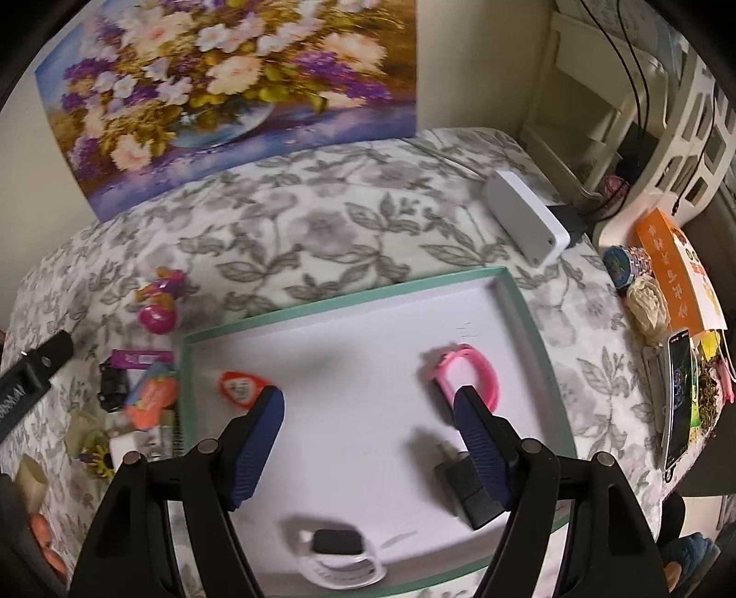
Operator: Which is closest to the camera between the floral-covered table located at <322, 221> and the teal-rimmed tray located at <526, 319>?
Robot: The teal-rimmed tray.
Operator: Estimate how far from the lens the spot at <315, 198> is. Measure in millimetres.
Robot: 300 millimetres.
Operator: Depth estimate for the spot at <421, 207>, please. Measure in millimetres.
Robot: 291 millimetres.
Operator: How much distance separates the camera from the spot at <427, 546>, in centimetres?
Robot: 15.8 centimetres.
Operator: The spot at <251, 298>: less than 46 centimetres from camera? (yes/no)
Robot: Yes.
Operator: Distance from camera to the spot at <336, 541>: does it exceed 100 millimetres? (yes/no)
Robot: Yes.
